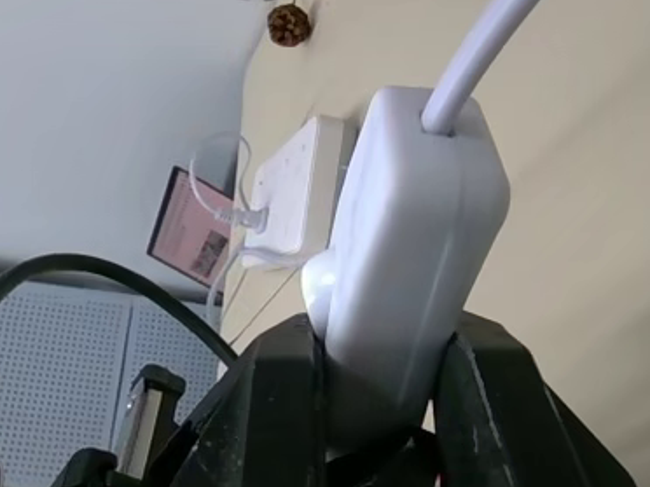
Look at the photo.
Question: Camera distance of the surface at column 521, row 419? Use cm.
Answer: The camera is 6.7 centimeters from the surface at column 521, row 419.

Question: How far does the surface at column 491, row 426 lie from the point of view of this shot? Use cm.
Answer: Close to 6.6 centimeters.

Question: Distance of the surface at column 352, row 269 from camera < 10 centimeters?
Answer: Yes.

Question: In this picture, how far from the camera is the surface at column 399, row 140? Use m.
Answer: Approximately 0.074 meters.

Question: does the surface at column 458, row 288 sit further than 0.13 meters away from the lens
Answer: No.

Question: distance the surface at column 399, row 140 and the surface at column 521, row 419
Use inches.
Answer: Straight line: 1.2 inches.

